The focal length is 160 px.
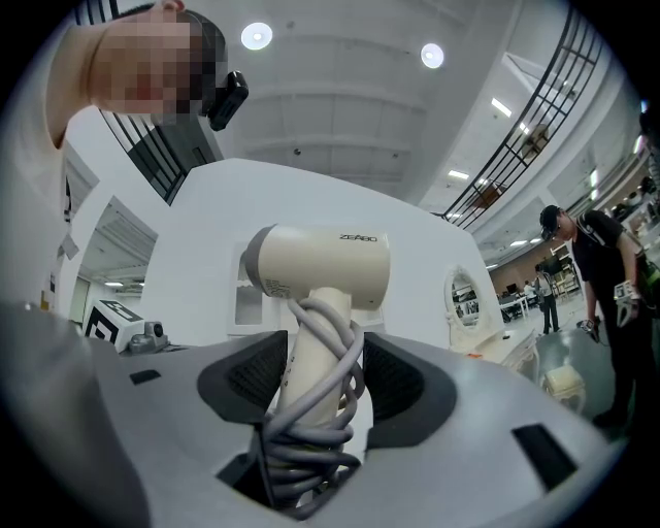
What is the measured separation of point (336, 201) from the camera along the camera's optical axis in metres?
1.61

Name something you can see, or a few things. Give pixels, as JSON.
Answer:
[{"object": "grey cord", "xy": [309, 438]}]

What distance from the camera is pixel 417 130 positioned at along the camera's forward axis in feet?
11.44

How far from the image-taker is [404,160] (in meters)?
4.41

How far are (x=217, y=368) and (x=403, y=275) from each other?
1458 millimetres

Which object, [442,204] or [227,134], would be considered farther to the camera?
[442,204]

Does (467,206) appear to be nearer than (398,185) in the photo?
Yes

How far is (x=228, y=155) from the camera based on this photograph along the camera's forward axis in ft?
10.48

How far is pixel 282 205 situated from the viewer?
1512mm

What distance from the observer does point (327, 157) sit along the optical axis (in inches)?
169.08

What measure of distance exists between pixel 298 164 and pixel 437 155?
163.55 inches

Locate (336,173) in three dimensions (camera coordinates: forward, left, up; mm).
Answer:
(4825, -293, 2929)

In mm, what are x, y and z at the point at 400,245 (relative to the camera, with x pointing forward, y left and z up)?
(1437, -711, 146)

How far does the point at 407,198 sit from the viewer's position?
5.13 meters

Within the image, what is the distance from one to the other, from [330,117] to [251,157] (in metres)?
2.58

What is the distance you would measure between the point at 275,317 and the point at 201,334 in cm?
52.9

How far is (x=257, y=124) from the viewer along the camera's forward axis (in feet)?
10.38
